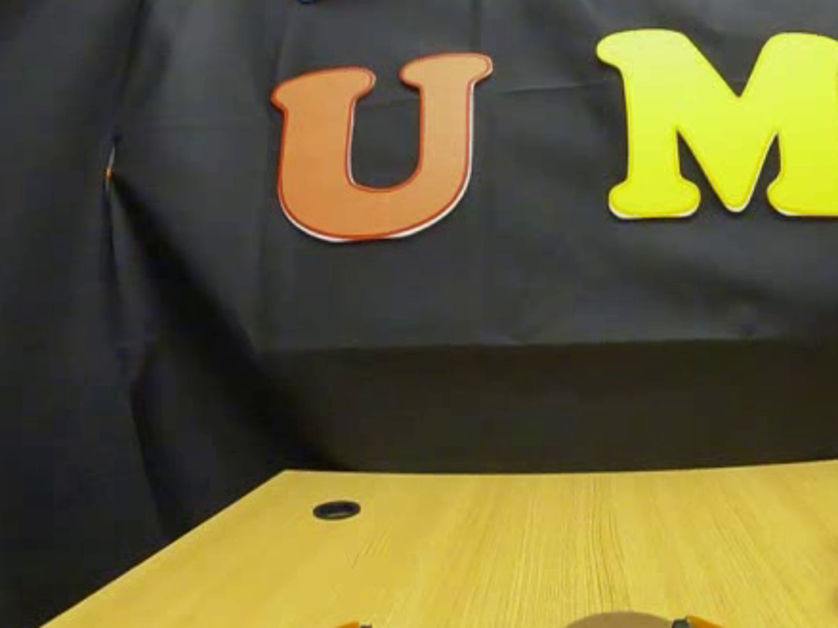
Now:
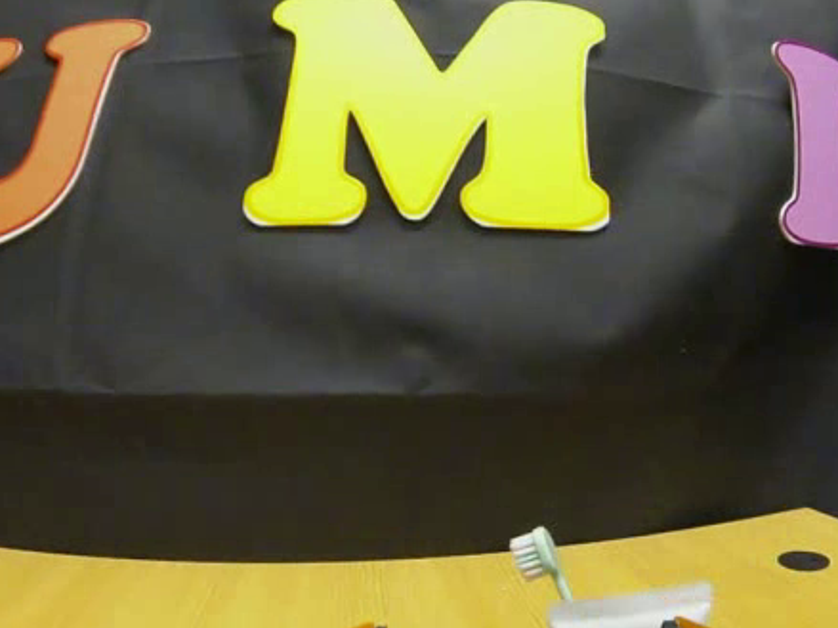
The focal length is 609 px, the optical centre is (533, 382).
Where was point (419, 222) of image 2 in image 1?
[739, 213]
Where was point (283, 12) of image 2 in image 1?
[604, 49]
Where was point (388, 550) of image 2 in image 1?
[723, 459]
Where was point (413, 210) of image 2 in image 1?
[734, 204]
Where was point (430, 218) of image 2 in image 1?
[747, 210]
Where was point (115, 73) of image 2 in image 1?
[474, 99]
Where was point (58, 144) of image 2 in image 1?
[443, 157]
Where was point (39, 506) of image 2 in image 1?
[445, 432]
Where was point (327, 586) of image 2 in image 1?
[681, 492]
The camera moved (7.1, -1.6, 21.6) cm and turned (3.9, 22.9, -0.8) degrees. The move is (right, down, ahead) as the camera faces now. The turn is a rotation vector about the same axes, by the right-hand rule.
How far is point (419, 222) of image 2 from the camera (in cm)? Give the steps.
In image 1: (739, 213)
Lens distortion: too large to triangulate
Depth by eye ≈ 53.8 cm
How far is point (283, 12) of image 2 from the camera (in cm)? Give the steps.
In image 1: (604, 49)
Lens distortion: too large to triangulate
Depth by eye ≈ 47.0 cm
